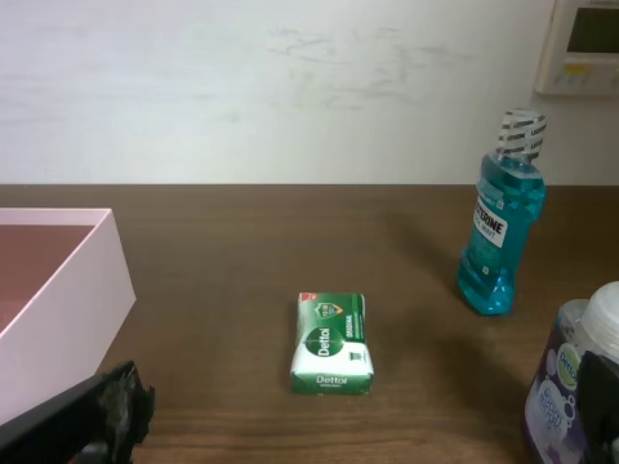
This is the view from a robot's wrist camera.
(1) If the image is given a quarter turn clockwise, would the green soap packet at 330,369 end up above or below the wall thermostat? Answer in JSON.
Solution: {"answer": "above"}
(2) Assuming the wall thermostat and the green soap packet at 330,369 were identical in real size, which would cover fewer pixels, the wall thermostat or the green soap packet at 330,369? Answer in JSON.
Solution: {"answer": "the wall thermostat"}
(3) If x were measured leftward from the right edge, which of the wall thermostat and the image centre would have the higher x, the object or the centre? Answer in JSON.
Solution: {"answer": "the centre"}
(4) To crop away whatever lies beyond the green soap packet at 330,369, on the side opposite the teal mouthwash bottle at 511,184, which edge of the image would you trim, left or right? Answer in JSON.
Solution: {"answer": "left"}
